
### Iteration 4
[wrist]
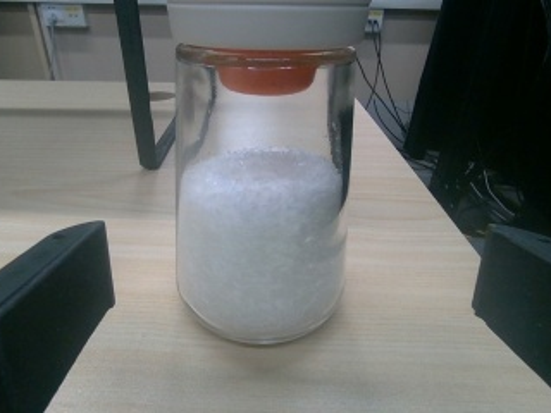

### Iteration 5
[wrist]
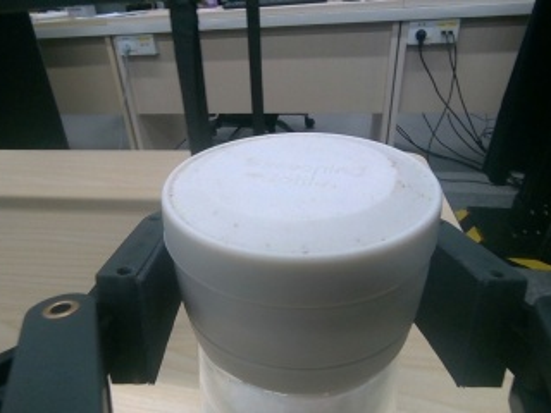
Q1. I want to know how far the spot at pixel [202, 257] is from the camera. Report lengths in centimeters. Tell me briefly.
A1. The depth is 5.9 centimetres.

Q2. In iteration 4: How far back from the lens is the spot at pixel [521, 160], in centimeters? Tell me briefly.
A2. Its depth is about 125.8 centimetres.

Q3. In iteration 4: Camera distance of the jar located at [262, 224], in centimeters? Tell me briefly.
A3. 11.5 centimetres from the camera.

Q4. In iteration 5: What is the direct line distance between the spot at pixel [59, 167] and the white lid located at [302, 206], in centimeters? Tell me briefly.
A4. 56.9 centimetres

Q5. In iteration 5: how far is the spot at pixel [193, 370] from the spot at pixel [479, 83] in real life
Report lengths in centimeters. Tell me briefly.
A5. ~151.2 centimetres

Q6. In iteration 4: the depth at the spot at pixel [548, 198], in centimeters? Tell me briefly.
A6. It's roughly 115.3 centimetres from the lens.

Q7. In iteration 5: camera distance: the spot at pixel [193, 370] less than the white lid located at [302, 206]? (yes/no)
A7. No

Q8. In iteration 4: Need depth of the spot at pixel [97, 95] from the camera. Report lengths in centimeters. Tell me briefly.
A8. About 47.0 centimetres from the camera.

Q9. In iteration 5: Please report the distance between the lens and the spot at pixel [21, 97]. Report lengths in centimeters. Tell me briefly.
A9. Roughly 141.4 centimetres.

